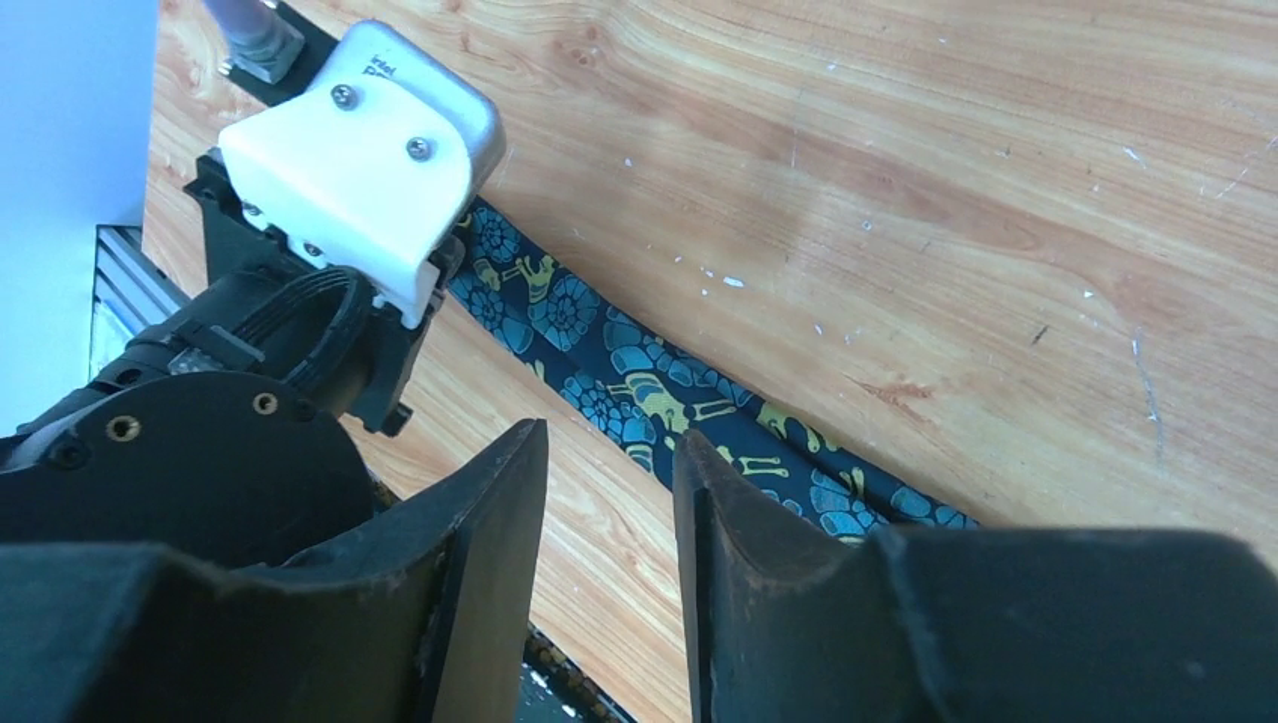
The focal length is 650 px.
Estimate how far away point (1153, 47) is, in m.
0.177
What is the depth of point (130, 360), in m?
0.170
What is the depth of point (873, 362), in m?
0.229
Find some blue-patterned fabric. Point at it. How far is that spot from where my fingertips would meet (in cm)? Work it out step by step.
Where the fingertips would meet: at (606, 436), depth ≈ 14.9 cm
Blue-patterned fabric: at (645, 390), depth ≈ 26.9 cm
Forward = object depth − fingertip depth = 26.9 − 14.9 = 12.0 cm
Right of the fingertips ≈ 1.1 cm
Down from the fingertips ≈ -0.4 cm
Straight-line distance = √(forward² + right² + down²) = √(12.0² + 1.1² + (-0.4)²) = 12.1 cm
